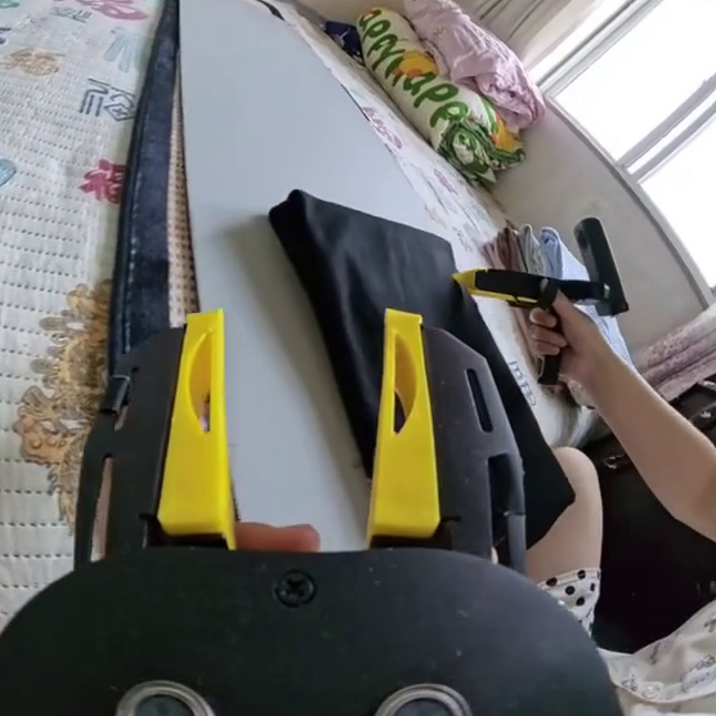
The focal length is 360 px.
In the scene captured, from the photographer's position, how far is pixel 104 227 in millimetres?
275

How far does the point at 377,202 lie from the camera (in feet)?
2.22

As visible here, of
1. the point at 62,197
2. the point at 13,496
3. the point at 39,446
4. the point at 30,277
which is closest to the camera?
the point at 13,496

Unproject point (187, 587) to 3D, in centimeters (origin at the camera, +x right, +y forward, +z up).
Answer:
(-2.5, 4.8, -3.8)

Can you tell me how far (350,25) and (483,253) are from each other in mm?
2310

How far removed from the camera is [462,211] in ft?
4.38

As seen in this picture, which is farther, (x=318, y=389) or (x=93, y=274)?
(x=318, y=389)

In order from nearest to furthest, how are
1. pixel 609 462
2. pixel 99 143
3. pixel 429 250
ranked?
1. pixel 99 143
2. pixel 429 250
3. pixel 609 462

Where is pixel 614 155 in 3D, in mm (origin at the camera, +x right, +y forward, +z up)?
(1927, 2010, 1350)

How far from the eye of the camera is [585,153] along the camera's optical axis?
185.5cm

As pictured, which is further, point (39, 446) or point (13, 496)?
point (39, 446)

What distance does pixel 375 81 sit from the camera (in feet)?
6.38

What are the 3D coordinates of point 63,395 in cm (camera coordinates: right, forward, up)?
(-20.3, 20.0, -3.4)

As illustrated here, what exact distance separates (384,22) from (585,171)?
1.70m

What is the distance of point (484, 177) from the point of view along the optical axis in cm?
215.3

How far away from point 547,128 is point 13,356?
2816 mm

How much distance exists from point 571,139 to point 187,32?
2358 mm

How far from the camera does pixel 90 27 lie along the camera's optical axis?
353 millimetres

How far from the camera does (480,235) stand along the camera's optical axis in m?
1.33

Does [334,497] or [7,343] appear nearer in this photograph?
[7,343]

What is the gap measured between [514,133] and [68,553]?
2709mm

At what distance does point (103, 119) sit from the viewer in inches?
12.30

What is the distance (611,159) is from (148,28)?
2554mm
